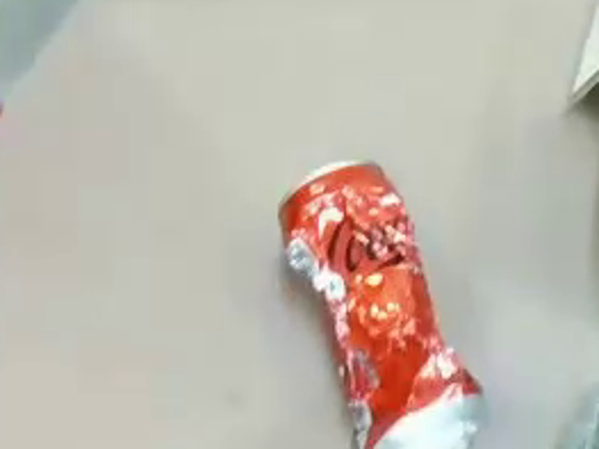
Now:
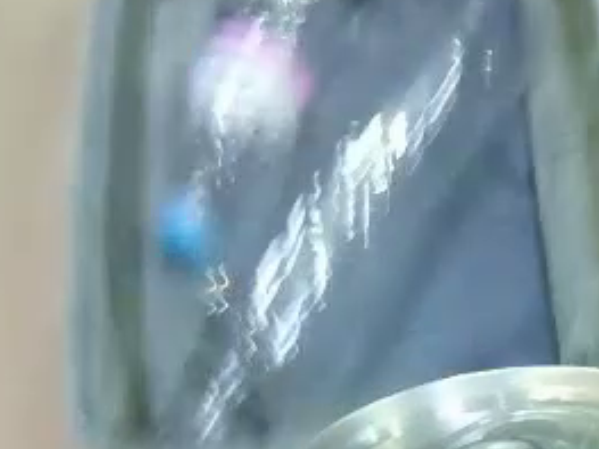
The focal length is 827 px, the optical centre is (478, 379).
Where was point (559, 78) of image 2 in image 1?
out of view
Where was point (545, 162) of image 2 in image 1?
out of view
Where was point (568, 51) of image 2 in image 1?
out of view
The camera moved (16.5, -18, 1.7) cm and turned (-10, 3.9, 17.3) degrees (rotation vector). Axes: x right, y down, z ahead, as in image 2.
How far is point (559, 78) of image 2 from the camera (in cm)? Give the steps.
Match in image 1: out of view, so can't triangulate
Depth by eye ≈ 38.7 cm
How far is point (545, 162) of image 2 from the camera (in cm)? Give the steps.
Match in image 1: out of view, so can't triangulate
Depth by eye ≈ 39.0 cm
